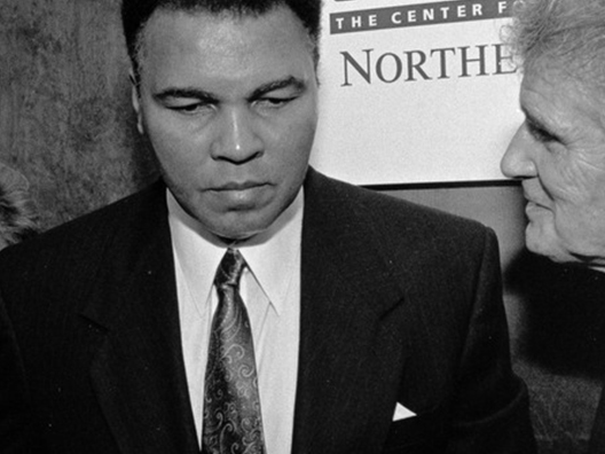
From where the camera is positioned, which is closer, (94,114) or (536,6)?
(536,6)

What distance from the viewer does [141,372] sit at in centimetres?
208

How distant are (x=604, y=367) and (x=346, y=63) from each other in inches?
35.2

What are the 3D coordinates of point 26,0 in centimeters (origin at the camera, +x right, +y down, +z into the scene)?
(-74, -60, 320)

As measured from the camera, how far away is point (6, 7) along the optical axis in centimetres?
322

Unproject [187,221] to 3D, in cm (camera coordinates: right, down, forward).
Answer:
(-21, -1, 218)

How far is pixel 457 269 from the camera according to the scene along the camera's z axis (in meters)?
2.10

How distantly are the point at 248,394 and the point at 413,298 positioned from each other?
0.34 meters

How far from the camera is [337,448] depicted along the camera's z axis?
202 centimetres

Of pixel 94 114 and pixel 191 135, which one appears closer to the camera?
pixel 191 135

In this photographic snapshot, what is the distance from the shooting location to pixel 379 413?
6.66 ft

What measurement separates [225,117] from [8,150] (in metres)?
1.37

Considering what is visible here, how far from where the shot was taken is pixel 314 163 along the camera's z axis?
8.97ft

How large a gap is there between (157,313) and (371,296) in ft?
1.27

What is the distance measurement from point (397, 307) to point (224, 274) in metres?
0.32

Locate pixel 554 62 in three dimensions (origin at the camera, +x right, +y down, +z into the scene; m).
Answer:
(0.38, -0.25, 1.81)

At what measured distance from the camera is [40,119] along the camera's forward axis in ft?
10.5

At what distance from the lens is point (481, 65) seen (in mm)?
2581

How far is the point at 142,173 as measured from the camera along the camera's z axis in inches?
123

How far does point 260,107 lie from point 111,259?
406 mm
